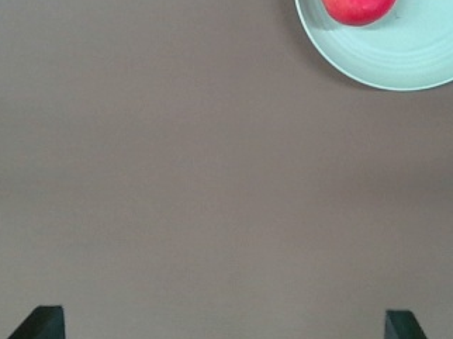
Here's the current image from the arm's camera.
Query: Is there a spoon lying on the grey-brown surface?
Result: No, there is no spoon in view.
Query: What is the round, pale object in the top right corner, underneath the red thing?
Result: It is a pale mint-green plate.
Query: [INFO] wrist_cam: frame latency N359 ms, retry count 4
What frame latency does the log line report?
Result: The log line reports a frame latency of N359 ms.
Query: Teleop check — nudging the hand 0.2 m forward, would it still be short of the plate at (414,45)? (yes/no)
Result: Yes.
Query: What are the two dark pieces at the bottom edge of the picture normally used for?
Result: They are gripper fingers, normally used for grasping and holding things.
